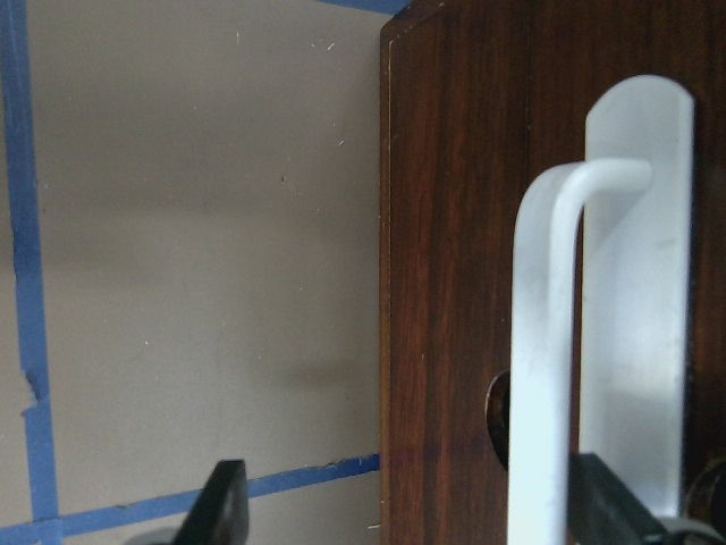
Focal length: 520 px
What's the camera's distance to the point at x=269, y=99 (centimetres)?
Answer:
About 25.1 cm from the camera.
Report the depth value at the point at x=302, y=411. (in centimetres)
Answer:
The camera is 27.0 cm from the point at x=302, y=411.
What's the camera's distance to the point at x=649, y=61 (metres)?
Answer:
Around 0.130 m.
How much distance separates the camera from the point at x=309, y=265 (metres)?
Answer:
Around 0.266 m.
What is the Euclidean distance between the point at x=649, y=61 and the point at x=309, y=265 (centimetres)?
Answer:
Just about 17.6 cm.
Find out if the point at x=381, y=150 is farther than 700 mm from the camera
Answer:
Nope.
